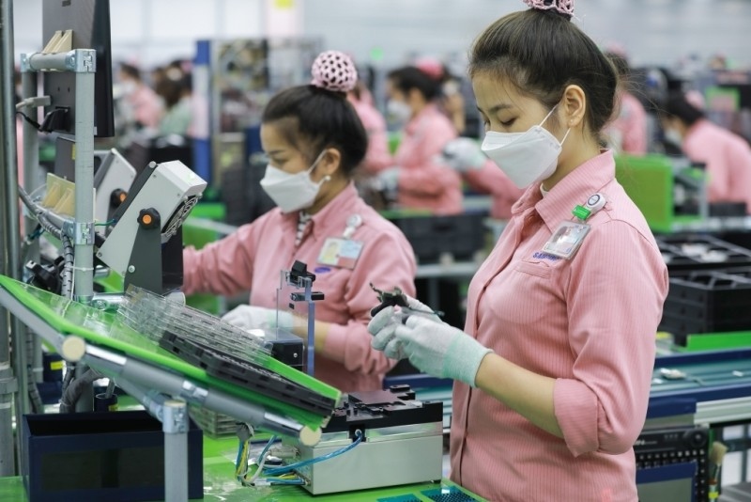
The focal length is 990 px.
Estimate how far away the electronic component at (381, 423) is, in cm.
191.7
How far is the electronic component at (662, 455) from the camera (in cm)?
268.6
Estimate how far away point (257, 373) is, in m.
1.585
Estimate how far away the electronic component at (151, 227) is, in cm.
197.4
